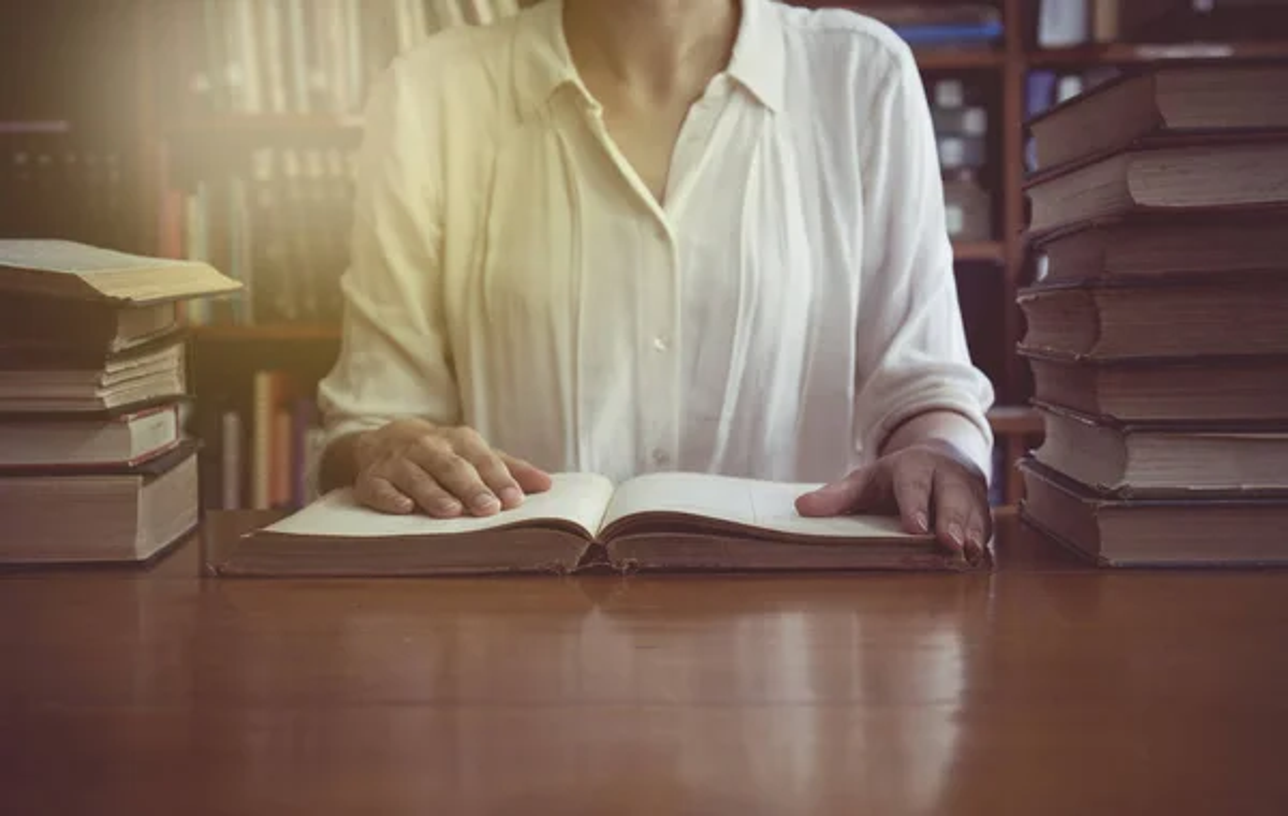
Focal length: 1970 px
the thick book at <591, 531> z-depth (centimeters): 117.1
the thick book at <591, 531> maximum length (centimeters): 44.0
